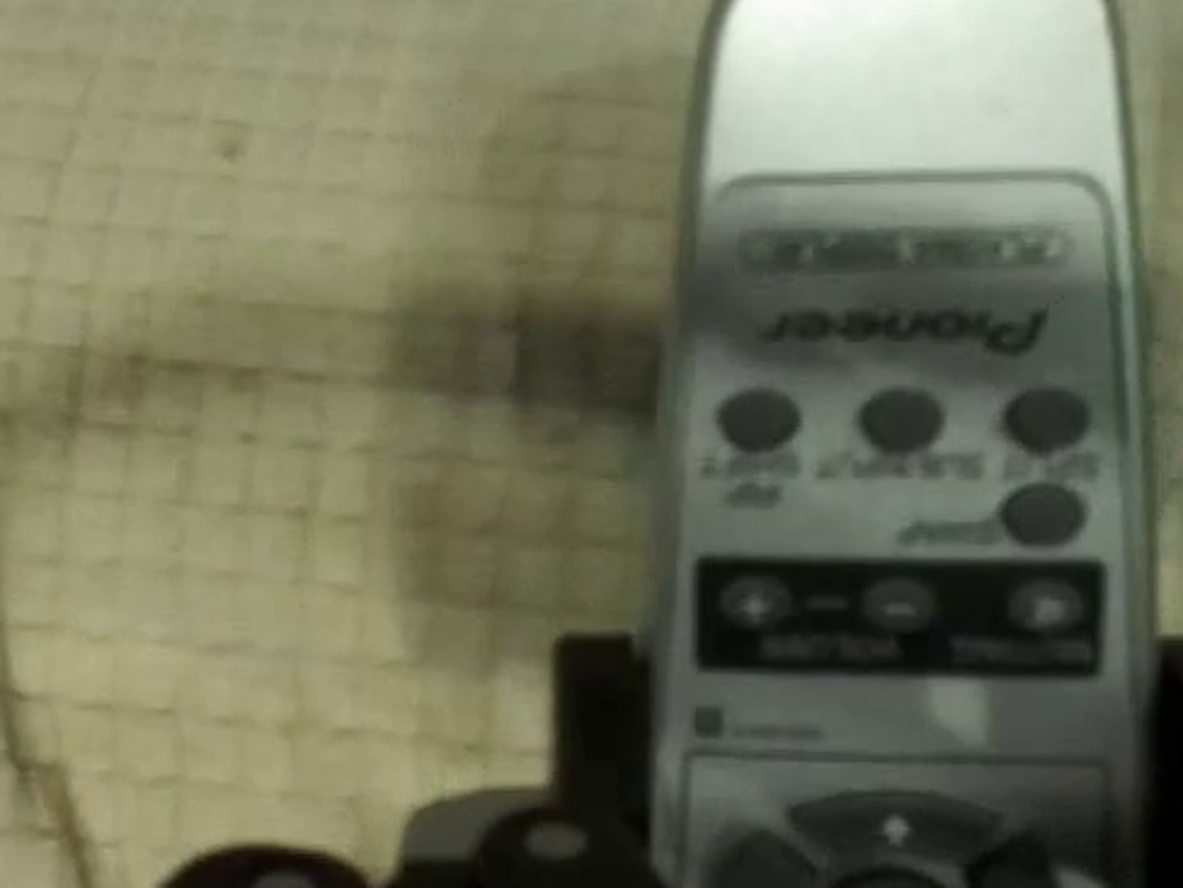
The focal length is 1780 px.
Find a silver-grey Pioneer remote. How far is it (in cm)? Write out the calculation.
Pixel: (900, 624)
Endpoints: (659, 501), (1151, 506)
Span in the image = sqrt((1151 - 659)^2 + (506 - 501)^2) = 492 px
True span: about 4.2 cm
Depth = focal length * true span / span in the image = 1780 * 4.2 / 492 = 15.2 cm
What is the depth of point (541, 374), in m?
0.175
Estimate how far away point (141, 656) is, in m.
0.176
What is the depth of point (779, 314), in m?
0.152
